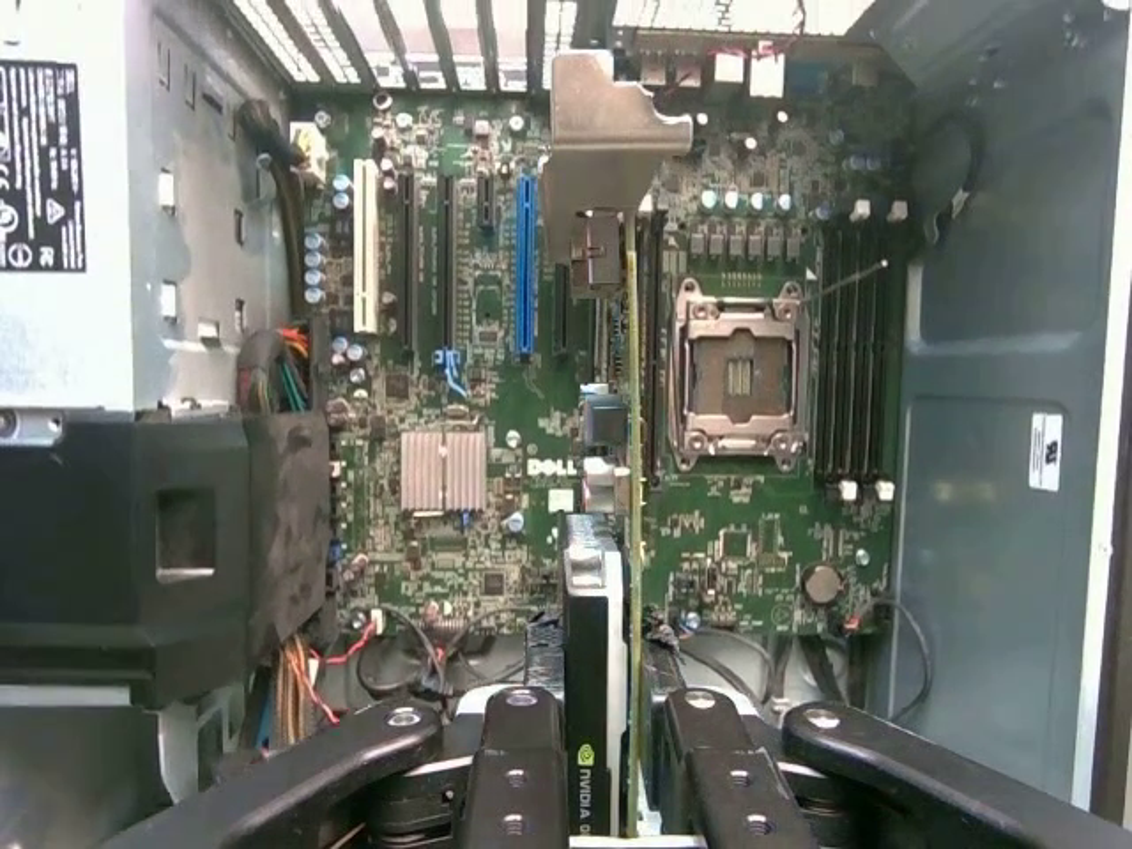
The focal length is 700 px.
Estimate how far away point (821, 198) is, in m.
0.372
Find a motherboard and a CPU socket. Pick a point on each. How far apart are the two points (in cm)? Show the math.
Motherboard: pixel (478, 411), depth ≈ 37.1 cm
CPU socket: pixel (740, 352), depth ≈ 37.3 cm
Difference across the image ≈ 14.3 cm
Depth difference = 37.3 - 37.1 = 0.2 cm
Straight-line distance = √(difference across the image² + depth difference²) = √(14.3² + 0.2²) = 14.3 cm
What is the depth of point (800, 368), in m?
0.377
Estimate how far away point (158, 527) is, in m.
0.233
